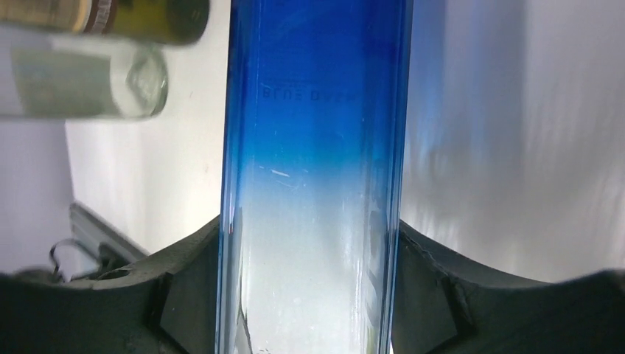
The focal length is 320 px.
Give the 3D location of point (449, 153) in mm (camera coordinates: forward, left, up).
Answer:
(156, -68, 12)

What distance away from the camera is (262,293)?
0.102 metres

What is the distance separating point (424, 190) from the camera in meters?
0.166

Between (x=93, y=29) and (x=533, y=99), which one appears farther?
(x=93, y=29)

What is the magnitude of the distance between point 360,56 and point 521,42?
0.079 meters

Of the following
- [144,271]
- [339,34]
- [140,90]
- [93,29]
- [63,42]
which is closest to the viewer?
[144,271]

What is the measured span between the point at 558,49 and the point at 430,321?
11.7 centimetres

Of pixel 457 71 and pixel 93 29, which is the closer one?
pixel 457 71

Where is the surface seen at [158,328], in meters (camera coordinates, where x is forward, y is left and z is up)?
(0.068, 0.033, -0.032)

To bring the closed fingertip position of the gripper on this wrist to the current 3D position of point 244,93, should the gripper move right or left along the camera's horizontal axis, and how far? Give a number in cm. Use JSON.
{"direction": "left", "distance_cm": 1.9}

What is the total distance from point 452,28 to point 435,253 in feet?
0.365

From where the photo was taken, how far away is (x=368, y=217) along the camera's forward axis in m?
0.101

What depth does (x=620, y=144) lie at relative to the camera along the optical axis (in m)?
0.116

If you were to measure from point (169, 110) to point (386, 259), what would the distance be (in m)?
0.304

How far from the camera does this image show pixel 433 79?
156 millimetres

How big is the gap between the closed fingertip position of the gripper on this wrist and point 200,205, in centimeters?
20.3

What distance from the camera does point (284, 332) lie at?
0.103 meters

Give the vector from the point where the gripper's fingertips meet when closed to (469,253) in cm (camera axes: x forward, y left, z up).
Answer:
(0.7, -8.0, -2.0)

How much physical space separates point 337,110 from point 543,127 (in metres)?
0.092

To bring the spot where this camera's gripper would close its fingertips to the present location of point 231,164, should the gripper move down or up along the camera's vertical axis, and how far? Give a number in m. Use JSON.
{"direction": "up", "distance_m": 0.021}

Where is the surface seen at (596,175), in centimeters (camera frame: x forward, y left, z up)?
(12.1, -11.0, 0.1)

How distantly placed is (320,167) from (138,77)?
296 mm

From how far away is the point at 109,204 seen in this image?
505mm

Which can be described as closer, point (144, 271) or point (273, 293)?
point (144, 271)

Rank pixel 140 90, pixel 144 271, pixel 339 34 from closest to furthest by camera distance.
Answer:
pixel 144 271, pixel 339 34, pixel 140 90

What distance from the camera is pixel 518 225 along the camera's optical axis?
14.0 cm

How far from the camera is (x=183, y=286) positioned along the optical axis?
8.0cm
